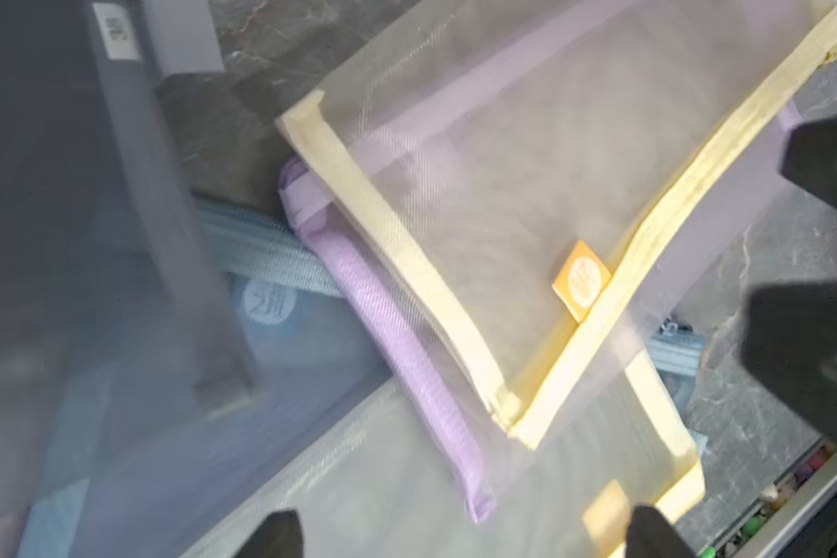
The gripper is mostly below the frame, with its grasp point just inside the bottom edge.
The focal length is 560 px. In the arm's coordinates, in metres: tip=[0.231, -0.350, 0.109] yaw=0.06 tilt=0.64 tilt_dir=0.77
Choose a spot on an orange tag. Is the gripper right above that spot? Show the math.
Orange tag: at (580, 281)
Spot straight below the gripper: (307, 382)
Gap right in the picture ≈ 0.089 m
Gap up in the picture ≈ 0.025 m
Picture right, in the arm's axes = (cos(yaw), sin(yaw)) = (cos(0.06), sin(0.06)) = (0.998, 0.060)
Picture up, in the arm's axes = (-sin(yaw), cos(yaw)) = (-0.060, 0.998)
Move = gap right × picture right + gap up × picture up = 0.089 × (0.998, 0.060) + 0.025 × (-0.060, 0.998) = (0.087, 0.030) m
Goal = tip + move = (0.231, -0.350) + (0.087, 0.030) = (0.318, -0.320) m
Distance to move = √(0.087² + 0.030²) = 0.092 m
Lined up (within 0.02 m)? 0.092 ≥ 0.02, so no
